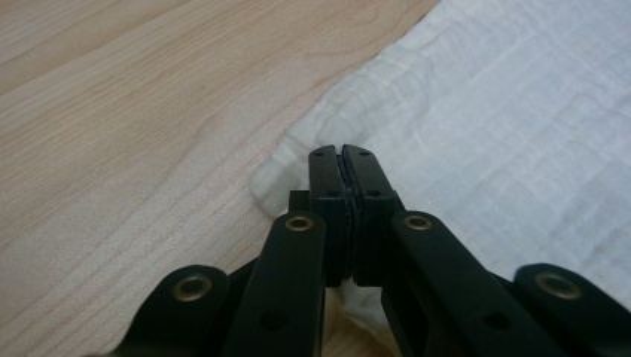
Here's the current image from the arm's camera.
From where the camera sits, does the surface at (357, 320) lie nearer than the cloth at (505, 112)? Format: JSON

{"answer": true}

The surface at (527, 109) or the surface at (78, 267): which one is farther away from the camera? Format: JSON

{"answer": "surface at (527, 109)"}

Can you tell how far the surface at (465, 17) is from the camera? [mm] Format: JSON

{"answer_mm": 145}

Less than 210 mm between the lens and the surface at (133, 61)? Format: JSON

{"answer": true}

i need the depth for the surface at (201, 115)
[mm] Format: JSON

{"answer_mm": 122}

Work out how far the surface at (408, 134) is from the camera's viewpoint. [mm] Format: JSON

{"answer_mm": 124}

